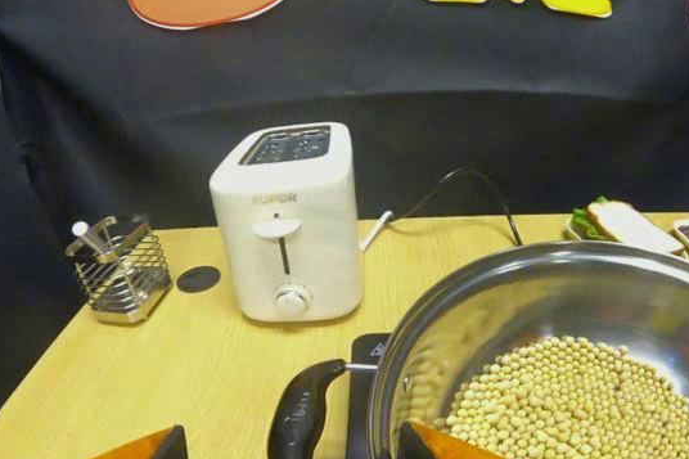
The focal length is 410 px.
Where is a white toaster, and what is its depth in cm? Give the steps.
Pixel: (283, 181)
Opposite edges: (220, 230), (357, 218)
Span in pixels = √((357 − 220)² + (230 − 218)²) = 138 px
Actual span ≈ 11.3 cm
Depth = focal length × actual span ÷ span in pixels = 410 × 11.3 ÷ 138 = 33.6 cm
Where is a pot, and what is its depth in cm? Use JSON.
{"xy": [603, 291], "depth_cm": 22.2}
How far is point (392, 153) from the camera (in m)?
0.57
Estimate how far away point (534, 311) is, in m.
0.23
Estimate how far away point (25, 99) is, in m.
0.54
